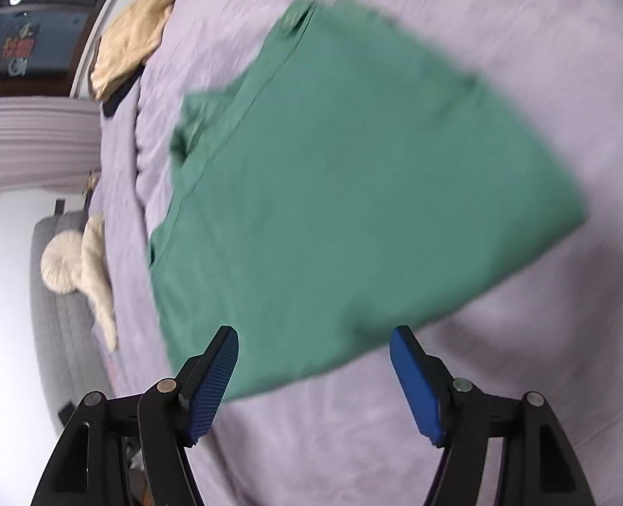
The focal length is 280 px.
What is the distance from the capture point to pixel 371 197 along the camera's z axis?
0.172m

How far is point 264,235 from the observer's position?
24.2 cm

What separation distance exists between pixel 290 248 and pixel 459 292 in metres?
0.134

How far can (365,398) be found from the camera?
172mm

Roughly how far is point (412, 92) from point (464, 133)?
1.91 inches

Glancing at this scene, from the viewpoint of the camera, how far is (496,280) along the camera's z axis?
0.121 meters

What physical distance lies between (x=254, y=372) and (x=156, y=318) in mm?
308

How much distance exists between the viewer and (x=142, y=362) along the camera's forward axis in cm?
52.7

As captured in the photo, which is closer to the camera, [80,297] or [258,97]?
[258,97]

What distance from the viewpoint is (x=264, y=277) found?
24.4cm

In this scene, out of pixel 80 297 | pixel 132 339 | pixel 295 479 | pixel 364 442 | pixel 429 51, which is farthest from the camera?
pixel 80 297

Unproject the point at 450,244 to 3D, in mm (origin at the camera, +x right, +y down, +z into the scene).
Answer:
(78, -5, 139)

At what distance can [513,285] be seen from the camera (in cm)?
11.4

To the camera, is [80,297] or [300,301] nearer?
[300,301]

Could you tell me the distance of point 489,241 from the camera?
12.3cm

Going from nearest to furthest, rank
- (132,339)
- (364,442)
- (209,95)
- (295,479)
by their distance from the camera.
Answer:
(364,442)
(295,479)
(209,95)
(132,339)

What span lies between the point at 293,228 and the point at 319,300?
6.1cm

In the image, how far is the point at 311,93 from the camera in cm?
19.9

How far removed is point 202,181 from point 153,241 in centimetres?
20.0

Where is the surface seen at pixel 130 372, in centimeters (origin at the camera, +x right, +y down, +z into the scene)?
(-56.1, 36.6, 64.8)

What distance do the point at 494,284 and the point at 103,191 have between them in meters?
1.154

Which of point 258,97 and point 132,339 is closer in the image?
point 258,97

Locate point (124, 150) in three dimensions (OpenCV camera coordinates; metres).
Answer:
(-0.528, -0.292, 0.601)
